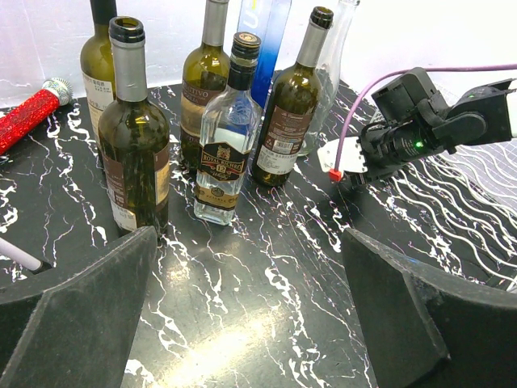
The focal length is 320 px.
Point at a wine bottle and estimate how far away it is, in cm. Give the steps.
Position in the image: (133, 127)
Opposite edges: (99, 125), (167, 125)
Apparent size = 167 − 99 = 68 px
Real size ≈ 6.8 cm
Distance = focal length × real size / apparent size = 320 × 6.8 / 68 = 32.0 cm
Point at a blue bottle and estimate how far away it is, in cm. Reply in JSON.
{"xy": [262, 18], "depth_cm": 48.2}
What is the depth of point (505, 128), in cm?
35.8
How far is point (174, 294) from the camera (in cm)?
41.6
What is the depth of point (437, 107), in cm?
41.4
